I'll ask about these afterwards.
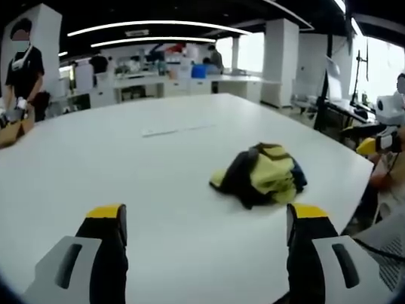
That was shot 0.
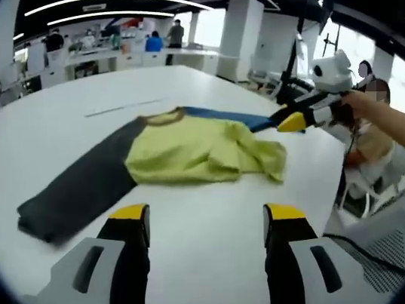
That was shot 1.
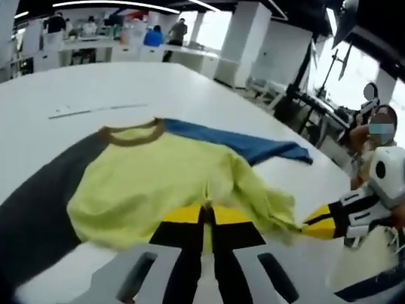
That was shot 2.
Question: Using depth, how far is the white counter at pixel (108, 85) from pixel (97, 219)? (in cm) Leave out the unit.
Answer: 47.7

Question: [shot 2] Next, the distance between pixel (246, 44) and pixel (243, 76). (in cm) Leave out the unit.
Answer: 87.1

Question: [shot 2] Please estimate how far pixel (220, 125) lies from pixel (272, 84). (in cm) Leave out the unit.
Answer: 197.8

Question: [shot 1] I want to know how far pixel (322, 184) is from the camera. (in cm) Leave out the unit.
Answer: 28.1

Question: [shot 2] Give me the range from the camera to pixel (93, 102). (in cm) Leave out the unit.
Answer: 34.0

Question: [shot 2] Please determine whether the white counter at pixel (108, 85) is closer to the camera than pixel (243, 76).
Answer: Yes.

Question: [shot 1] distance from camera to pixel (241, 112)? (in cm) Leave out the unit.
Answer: 51.5

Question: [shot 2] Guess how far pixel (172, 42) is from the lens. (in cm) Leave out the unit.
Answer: 366.0

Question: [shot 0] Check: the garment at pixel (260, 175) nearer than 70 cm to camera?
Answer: Yes.

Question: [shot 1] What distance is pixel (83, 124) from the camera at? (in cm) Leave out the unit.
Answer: 33.8

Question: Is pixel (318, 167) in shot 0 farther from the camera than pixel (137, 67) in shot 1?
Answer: No.

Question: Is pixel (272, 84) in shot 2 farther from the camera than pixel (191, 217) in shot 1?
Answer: Yes.

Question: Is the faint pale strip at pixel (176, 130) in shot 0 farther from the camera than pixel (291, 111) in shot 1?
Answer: Yes.

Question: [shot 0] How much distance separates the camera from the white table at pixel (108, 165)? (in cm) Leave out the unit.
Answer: 38.9

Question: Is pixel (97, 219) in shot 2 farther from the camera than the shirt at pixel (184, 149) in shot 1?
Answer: No.

